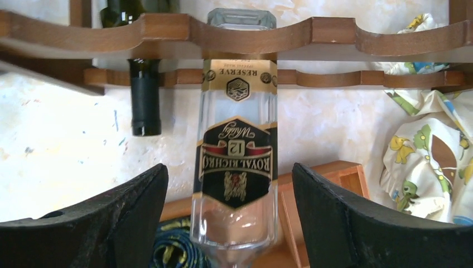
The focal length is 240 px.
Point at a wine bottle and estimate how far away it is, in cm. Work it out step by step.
Location: (233, 217)
Edge pixels: (196, 163), (277, 164)
Size in the image = √((277 - 196)² + (164 - 163)²) = 81 px
Physical size ≈ 6.1 cm
Distance = focal length · physical size / size in the image = 240 · 6.1 / 81 = 18.1 cm
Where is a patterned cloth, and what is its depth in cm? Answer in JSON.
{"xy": [428, 160], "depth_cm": 22.5}
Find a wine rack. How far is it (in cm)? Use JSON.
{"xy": [44, 47], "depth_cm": 14.0}
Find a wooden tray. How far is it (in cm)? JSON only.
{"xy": [286, 256], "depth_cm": 26.7}
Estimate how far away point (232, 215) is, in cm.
17.3
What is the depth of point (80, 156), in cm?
27.5
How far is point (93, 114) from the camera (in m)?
0.28
